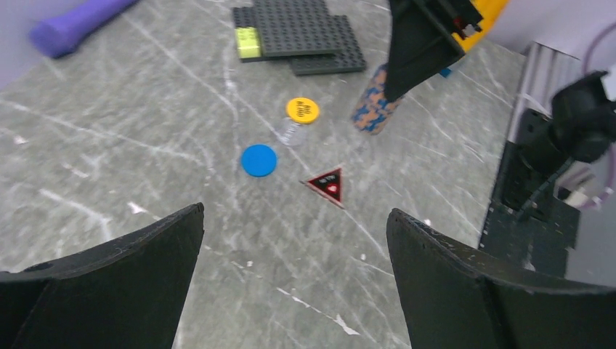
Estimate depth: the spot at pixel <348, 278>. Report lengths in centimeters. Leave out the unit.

38.7

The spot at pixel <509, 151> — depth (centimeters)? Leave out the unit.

49.1

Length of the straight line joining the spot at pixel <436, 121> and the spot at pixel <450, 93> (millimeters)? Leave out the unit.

72

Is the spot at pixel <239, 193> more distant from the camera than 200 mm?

yes

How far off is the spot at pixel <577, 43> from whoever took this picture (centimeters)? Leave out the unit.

59.0

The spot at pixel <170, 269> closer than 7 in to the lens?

yes

